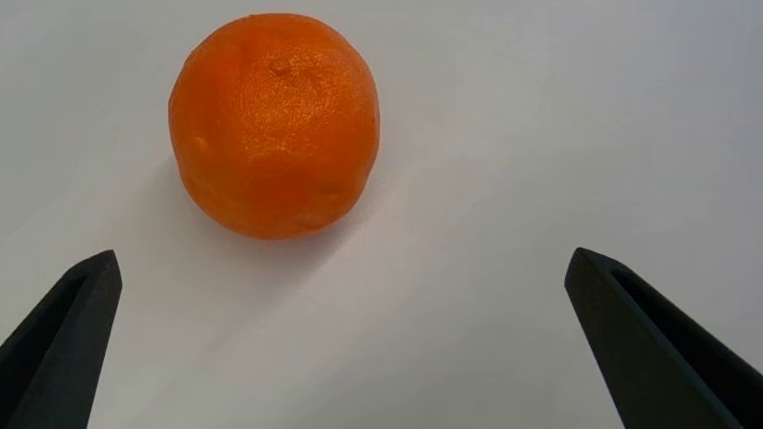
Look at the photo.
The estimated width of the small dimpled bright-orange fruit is 0.07 metres.
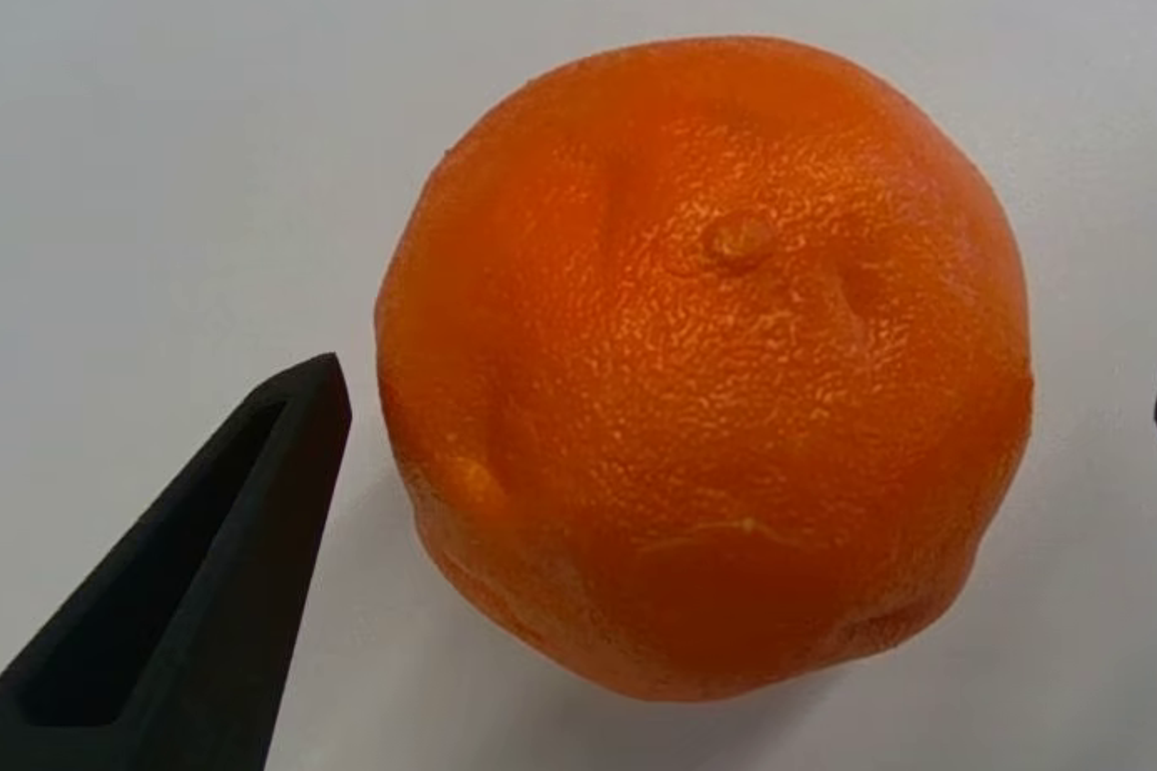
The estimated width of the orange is 0.07 metres.
